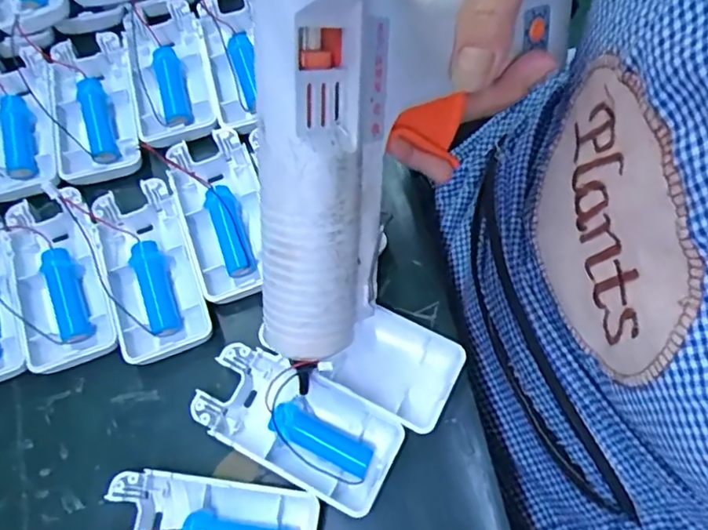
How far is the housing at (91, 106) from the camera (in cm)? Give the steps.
Endpoints: (98, 33), (113, 179)
Physical size ≈ 8.5 cm
Size in pixels = √((113 − 98)² + (179 − 33)²) = 147 px
Focal length ≈ 590 px
Distance from the camera = focal length × physical size ÷ size in pixels = 590 × 8.5 ÷ 147 = 34.1 cm
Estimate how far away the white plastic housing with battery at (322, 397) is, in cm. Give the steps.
Endpoints: (196, 391), (377, 497)
Physical size ≈ 9.7 cm
Size in pixels = √((377 − 196)² + (497 − 391)²) = 210 px
Distance from the camera = focal length × physical size ÷ size in pixels = 590 × 9.7 ÷ 210 = 27.3 cm
